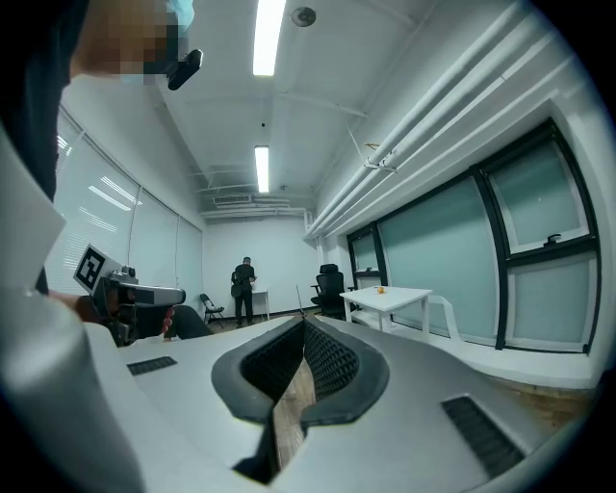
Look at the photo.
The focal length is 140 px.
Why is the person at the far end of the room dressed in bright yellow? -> The person at the far end is actually wearing dark clothes, not bright yellow.
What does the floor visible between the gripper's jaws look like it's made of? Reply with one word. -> Wood
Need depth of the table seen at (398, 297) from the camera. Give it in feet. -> The table seen at (398, 297) sits about 3.9 feet away.
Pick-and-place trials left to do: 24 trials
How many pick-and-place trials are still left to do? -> There are 24 trials left to do.
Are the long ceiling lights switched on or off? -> Switched on
